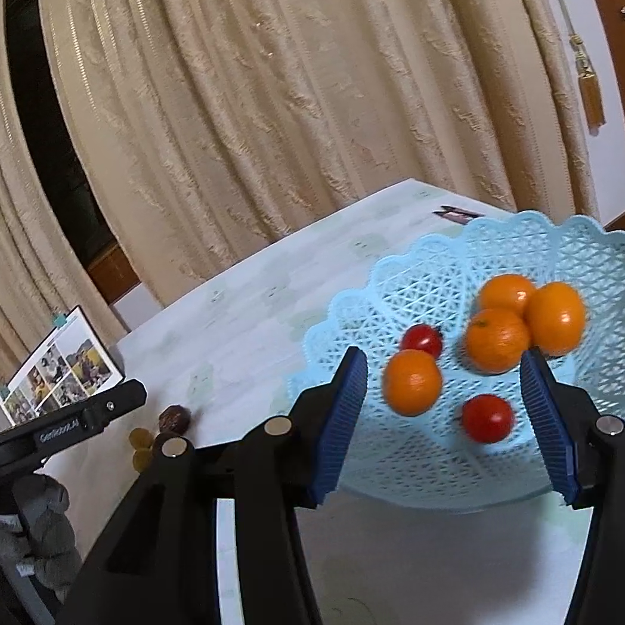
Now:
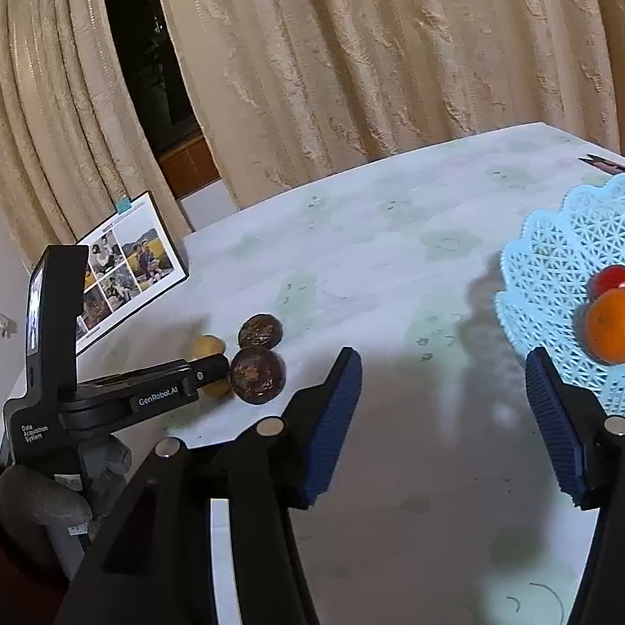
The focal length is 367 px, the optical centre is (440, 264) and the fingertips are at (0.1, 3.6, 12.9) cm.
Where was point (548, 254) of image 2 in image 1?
[357, 327]
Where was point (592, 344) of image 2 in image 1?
[390, 401]
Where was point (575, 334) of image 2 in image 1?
[384, 392]
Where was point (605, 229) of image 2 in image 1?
[416, 290]
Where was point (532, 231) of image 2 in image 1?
[337, 310]
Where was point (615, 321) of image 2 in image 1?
[397, 382]
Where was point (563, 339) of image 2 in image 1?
[370, 399]
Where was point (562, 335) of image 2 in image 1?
[369, 396]
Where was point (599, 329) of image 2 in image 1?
[389, 389]
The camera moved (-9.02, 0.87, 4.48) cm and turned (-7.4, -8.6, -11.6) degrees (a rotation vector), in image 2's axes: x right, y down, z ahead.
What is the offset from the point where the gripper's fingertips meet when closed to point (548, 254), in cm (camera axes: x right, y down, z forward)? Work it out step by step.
Same point in image 1: (357, 327)
Lens distortion: small
With the camera's turn undone = (357, 327) rotated by (7.4, 8.6, 11.6) degrees = (408, 266)
Disparity in x = 408 − 548 = -140 px
Pixels from centre = 408 − 440 = -32 px
Depth = (focal length × move right − pixels from centre × move ahead) / disparity = (367 × (-9.02) − (-32) × 4.48) / (-140) = (-3310.34 − (-143.36)) / (-140) = -3166.98 / (-140) = 22.6 cm
Right of the camera ≈ 6.8 cm
Down from the camera ≈ -0.6 cm
Offset = (right, down, depth) − fingertips = (6.8, -0.6, 22.6) − (0.1, 3.6, 12.9) = (6.7, -4.2, 9.7) cm
If I closed now, would that point be between the fingertips? no
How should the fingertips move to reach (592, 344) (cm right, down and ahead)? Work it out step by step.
Same point in image 1: (390, 401)
Lens distortion: too large to triangulate
Depth by eye ≈ 17.3 cm
Right of the camera ≈ 7.8 cm
Down from the camera ≈ 4.1 cm
Offset = (right, down, depth) − fingertips = (7.8, 4.1, 17.3) − (0.1, 3.6, 12.9) = (7.7, 0.5, 4.4) cm
If I closed now, would that point be between the fingertips? no
